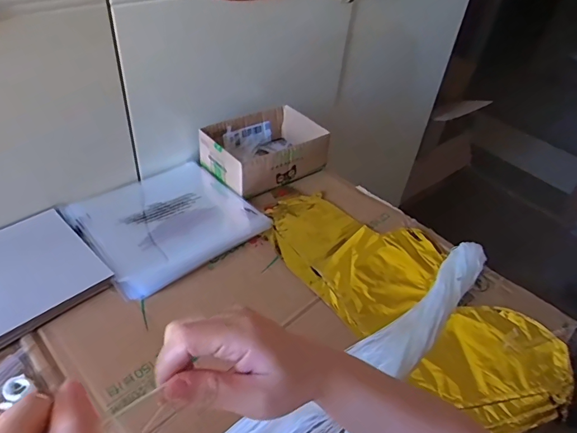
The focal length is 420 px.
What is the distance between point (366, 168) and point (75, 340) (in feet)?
3.547

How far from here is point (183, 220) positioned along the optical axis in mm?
604

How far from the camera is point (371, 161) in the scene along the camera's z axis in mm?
1365

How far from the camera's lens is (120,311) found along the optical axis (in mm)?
496

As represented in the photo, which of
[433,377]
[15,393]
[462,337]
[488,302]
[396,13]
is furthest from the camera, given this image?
[396,13]

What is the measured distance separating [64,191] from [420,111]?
3.272ft

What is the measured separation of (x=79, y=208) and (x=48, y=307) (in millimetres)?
164

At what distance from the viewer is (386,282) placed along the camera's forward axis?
570 mm

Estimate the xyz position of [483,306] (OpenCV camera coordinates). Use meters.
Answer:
(0.263, 0.121, 0.572)

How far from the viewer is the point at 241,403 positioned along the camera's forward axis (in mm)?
236

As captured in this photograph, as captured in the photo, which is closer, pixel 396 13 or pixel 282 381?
pixel 282 381

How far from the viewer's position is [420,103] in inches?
49.17

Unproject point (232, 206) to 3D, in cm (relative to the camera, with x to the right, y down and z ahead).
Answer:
(-8.5, -1.6, 64.6)

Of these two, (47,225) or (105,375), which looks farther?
(47,225)

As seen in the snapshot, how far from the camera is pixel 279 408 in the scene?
244mm

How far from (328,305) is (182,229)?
22.7cm

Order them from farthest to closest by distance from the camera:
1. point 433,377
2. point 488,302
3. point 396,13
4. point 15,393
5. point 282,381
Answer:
point 396,13
point 488,302
point 433,377
point 15,393
point 282,381

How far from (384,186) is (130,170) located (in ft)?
3.055

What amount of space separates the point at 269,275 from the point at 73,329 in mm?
236

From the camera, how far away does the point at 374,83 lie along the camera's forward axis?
1194mm

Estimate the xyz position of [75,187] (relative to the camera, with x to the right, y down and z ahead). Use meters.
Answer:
(-0.333, -0.046, 0.664)

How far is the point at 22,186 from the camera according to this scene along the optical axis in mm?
631
